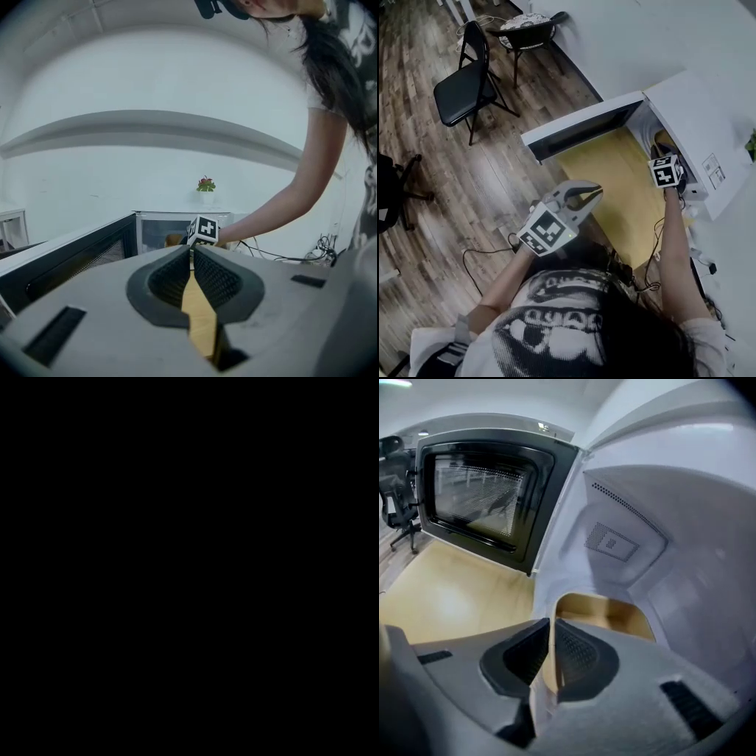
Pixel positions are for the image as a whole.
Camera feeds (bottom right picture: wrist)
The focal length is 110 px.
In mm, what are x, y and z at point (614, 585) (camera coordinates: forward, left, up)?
(288, -126, -49)

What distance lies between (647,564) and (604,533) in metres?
0.171

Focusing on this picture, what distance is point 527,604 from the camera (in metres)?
0.206

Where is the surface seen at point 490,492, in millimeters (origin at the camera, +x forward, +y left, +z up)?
(141, 128, 130)

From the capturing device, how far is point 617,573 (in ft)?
0.952

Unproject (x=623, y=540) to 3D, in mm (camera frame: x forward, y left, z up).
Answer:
(242, -130, 60)

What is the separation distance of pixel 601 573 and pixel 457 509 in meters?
0.360

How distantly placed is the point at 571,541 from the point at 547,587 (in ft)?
0.299

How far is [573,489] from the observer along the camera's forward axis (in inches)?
5.08

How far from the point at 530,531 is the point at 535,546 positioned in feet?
0.090

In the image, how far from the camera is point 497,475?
0.404 feet

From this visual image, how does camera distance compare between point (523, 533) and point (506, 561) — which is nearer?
point (523, 533)

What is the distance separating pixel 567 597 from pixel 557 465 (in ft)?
0.570

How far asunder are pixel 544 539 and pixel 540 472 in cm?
10.4

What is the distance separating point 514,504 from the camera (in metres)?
0.159

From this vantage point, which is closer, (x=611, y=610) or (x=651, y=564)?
(x=611, y=610)

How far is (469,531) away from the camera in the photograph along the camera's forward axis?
0.592ft

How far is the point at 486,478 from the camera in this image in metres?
0.123

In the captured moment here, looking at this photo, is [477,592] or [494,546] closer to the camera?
[477,592]

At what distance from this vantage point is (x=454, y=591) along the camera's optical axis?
14.3 cm

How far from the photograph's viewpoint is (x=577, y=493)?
13.1cm
